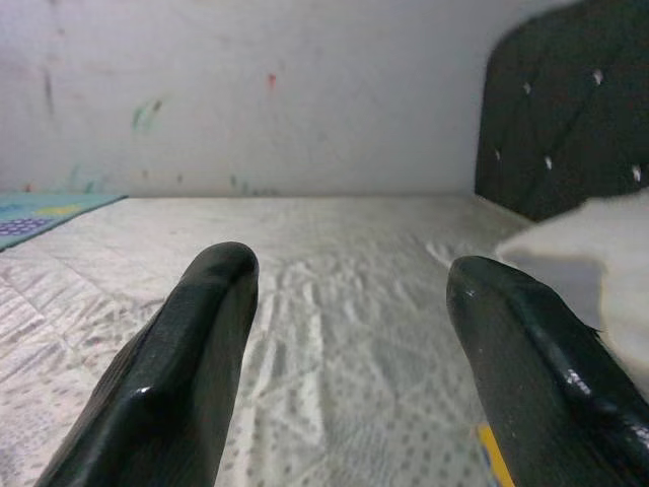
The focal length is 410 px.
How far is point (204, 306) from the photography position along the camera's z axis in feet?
0.234

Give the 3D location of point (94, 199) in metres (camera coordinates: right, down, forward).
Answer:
(-0.740, -0.138, 1.298)

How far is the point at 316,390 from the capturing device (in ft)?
1.434

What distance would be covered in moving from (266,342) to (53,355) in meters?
0.250

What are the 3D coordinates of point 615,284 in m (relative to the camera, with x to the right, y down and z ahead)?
(0.300, 0.044, 0.429)

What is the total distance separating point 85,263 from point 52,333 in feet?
0.922

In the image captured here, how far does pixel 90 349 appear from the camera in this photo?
0.501 meters

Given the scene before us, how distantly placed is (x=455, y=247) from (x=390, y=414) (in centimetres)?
56.0

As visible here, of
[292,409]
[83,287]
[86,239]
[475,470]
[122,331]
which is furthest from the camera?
[86,239]

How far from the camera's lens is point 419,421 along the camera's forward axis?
393 millimetres

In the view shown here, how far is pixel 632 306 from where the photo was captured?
399 mm

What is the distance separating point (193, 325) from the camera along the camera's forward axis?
0.067 metres

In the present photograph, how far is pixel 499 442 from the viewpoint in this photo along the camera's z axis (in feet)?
0.265

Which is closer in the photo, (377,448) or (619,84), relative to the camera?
(377,448)

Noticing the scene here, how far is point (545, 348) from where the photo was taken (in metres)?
0.065

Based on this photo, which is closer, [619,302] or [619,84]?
[619,302]

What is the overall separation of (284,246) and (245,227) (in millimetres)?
174

